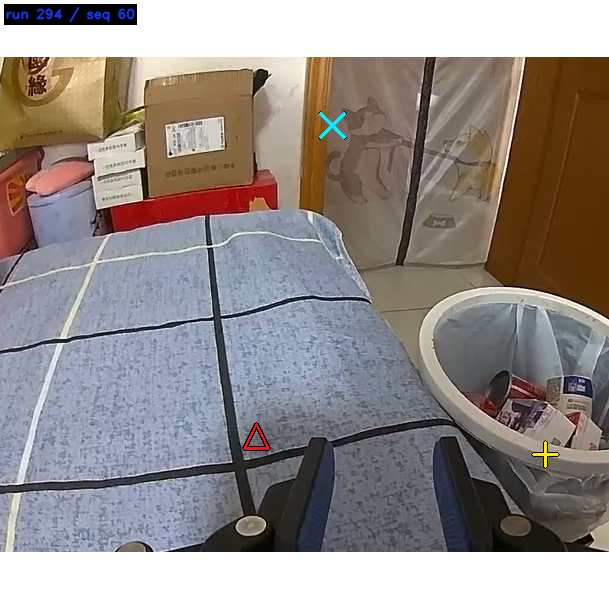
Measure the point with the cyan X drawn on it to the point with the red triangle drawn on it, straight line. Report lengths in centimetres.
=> 122.7 centimeters
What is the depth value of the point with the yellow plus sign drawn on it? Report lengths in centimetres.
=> 21.0 centimeters
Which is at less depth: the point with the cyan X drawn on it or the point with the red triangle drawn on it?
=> the point with the red triangle drawn on it
